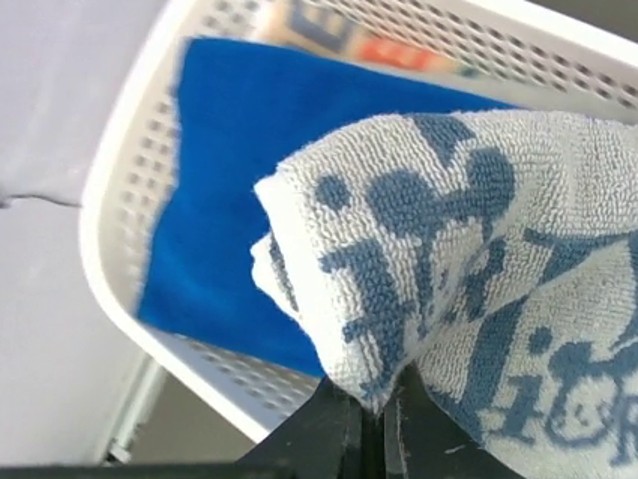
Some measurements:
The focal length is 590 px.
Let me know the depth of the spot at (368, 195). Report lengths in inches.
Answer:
4.3 inches
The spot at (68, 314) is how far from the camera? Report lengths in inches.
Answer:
17.4 inches
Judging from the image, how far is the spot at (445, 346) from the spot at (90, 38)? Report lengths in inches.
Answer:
12.5 inches
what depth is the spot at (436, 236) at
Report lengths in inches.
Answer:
4.4 inches
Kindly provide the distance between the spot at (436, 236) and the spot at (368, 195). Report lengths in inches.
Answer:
0.6 inches
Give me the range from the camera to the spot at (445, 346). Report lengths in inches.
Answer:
5.3 inches
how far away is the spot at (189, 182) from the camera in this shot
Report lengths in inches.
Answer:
12.4 inches
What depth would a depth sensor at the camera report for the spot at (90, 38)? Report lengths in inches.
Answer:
14.5 inches
